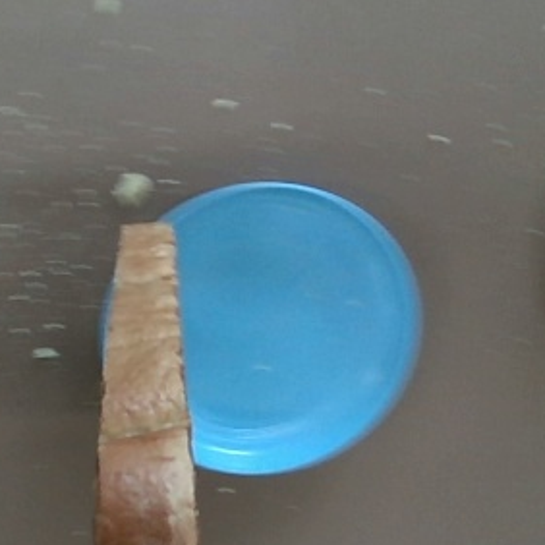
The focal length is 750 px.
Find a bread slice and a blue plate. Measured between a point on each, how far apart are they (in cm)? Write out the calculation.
Bread slice: at (145, 540), depth ≈ 12.6 cm
Blue plate: at (296, 286), depth ≈ 48.6 cm
Gap across the image ≈ 9.3 cm
Depth gap = 48.6 - 12.6 = 36.0 cm
Distance = √(gap across the image² + depth gap²) = √(9.3² + 36.0²) = 37.2 cm
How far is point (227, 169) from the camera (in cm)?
46.2
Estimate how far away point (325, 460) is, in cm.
54.0
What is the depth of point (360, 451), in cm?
54.0
